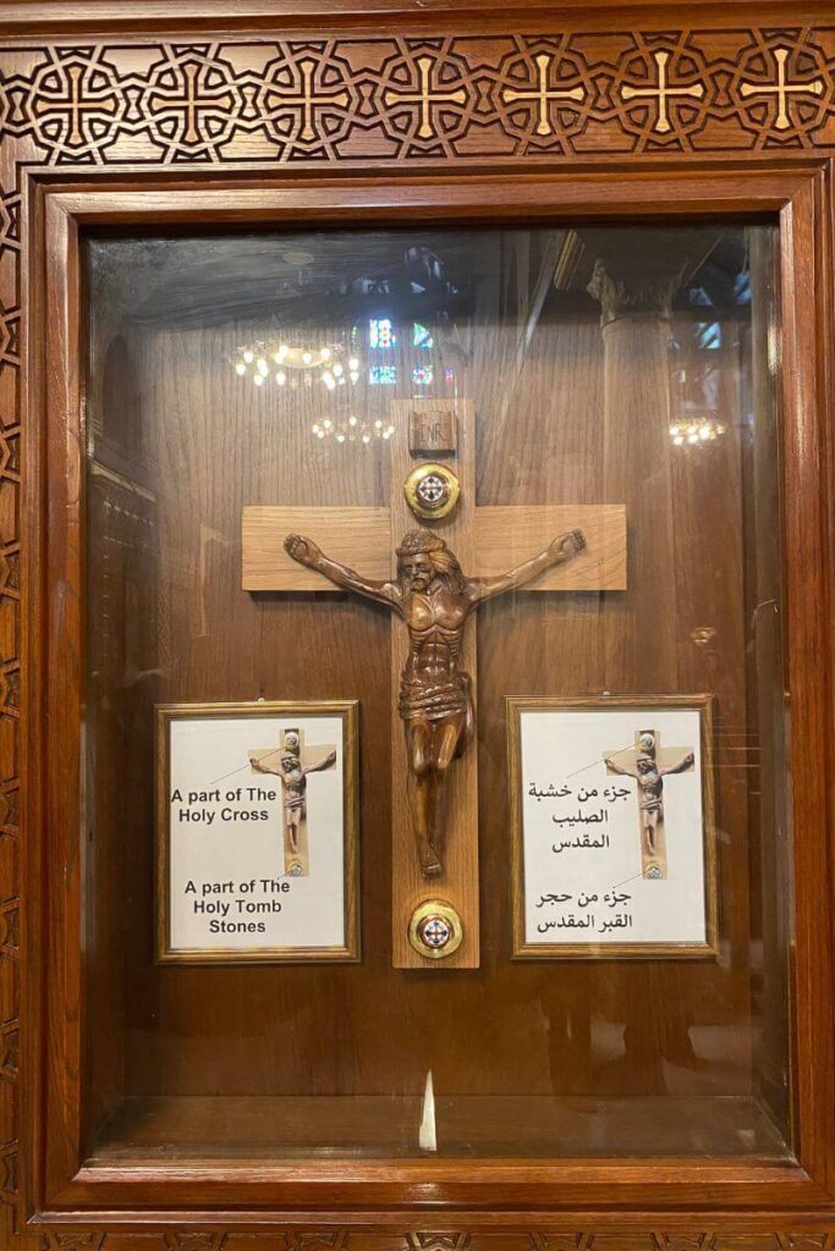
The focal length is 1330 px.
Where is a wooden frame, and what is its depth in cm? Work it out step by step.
Location: (518, 839)
Endpoints: (606, 696), (614, 957)
Apparent span = sqrt((614 - 606)^2 + (957 - 696)^2) = 261 px
Real span: about 27.0 cm
Distance from the camera = focal length * real span / apparent span = 1330 * 27.0 / 261 = 137.6 cm
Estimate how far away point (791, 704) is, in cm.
130.5
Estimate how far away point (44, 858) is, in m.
1.301
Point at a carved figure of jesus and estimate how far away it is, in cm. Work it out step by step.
Location: (432, 656)
Endpoints: (432, 876), (434, 535)
Apparent span = sqrt((434 - 432)^2 + (876 - 535)^2) = 341 px
Real span: about 35.5 cm
Distance from the camera = focal length * real span / apparent span = 1330 * 35.5 / 341 = 138.5 cm
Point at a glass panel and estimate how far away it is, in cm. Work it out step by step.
Location: (686, 618)
Endpoints: (429, 230), (441, 1150)
Apparent span = sqrt((441 - 429)^2 + (1150 - 230)^2) = 920 px
Real span: about 96.1 cm
Distance from the camera = focal length * real span / apparent span = 1330 * 96.1 / 920 = 138.9 cm
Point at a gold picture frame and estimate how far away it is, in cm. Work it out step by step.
Location: (258, 775)
Endpoints: (256, 962), (273, 699)
Apparent span = sqrt((273 - 256)^2 + (962 - 699)^2) = 264 px
Real span: about 27.5 cm
Distance from the camera = focal length * real span / apparent span = 1330 * 27.5 / 264 = 138.5 cm
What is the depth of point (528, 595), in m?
1.395
